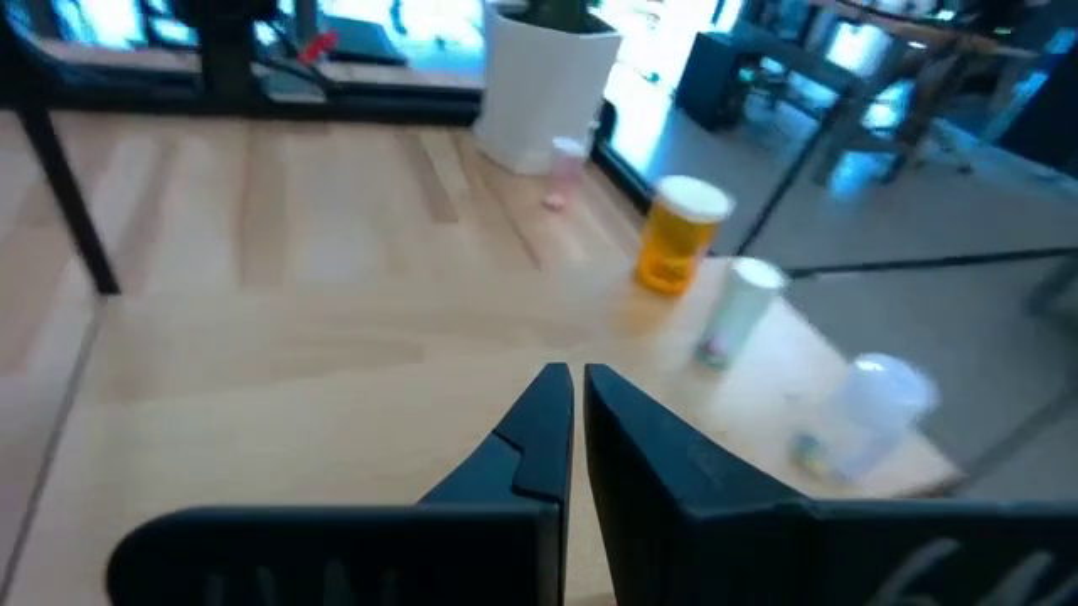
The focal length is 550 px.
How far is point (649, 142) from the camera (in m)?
3.005
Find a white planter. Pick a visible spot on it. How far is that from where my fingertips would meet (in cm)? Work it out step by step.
Where the fingertips would meet: pixel (589, 398), depth: about 10.9 cm
White planter: pixel (548, 66), depth: about 49.1 cm
Ahead = object depth - fingertip depth = 49.1 - 10.9 = 38.2 cm
Right of the fingertips: about 0.0 cm
Down from the fingertips: about -23.2 cm
Distance = sqrt(ahead^2 + right^2 + down^2) = sqrt(38.2^2 + 0.0^2 + (-23.2)^2) = 44.7 cm
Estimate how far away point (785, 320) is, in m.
0.359
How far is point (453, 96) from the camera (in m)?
0.649
